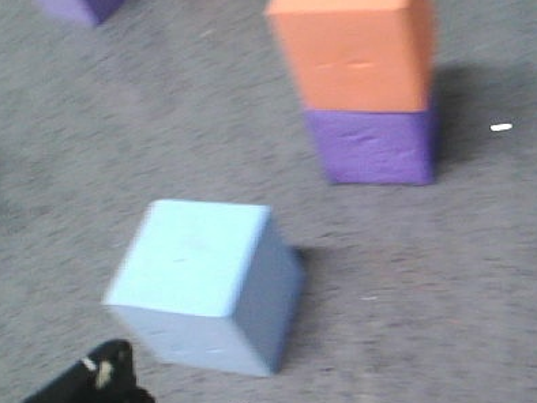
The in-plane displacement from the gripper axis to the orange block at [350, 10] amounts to 0.006 meters to the left and 0.046 meters up.
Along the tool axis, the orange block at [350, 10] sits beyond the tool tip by 0.201 meters.
